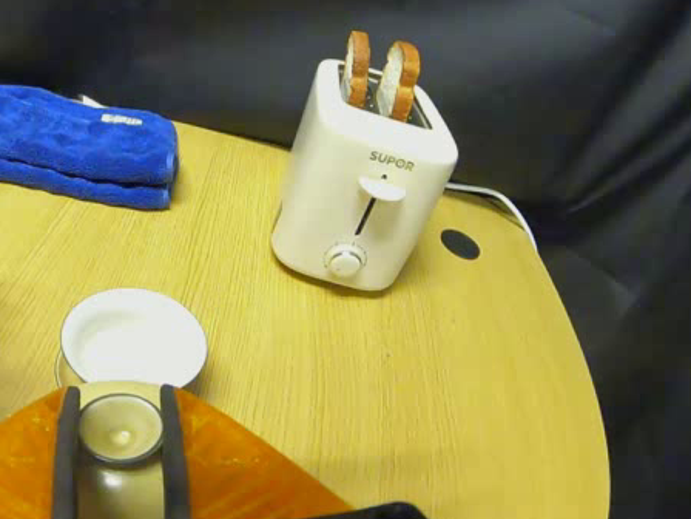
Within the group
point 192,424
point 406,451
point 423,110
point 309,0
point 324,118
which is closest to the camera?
point 192,424

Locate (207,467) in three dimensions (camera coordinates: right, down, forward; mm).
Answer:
(-27, 57, 108)

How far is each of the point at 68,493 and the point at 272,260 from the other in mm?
387

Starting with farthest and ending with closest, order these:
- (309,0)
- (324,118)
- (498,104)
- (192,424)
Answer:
1. (498,104)
2. (309,0)
3. (324,118)
4. (192,424)

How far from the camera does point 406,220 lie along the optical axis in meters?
0.415

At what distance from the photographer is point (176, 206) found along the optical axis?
483 mm

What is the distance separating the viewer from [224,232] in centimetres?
47.5

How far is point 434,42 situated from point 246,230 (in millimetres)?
346

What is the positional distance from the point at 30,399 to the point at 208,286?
0.186 m

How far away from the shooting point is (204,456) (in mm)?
113

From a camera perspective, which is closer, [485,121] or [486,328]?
[486,328]

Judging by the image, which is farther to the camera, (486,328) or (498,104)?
(498,104)

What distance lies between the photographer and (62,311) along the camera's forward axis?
12.79 inches

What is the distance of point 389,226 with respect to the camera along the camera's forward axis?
1.369 ft

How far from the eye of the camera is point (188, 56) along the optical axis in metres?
0.562

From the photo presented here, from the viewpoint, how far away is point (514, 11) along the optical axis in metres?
0.520

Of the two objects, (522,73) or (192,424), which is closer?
(192,424)

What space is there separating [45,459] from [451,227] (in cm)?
57.8

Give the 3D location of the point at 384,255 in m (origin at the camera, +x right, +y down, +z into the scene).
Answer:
(0.035, -0.003, 0.438)

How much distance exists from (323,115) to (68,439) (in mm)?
338

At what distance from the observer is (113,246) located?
1.318 ft

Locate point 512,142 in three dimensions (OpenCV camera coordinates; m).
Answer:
(0.236, -0.156, 0.627)

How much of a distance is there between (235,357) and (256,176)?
298 mm
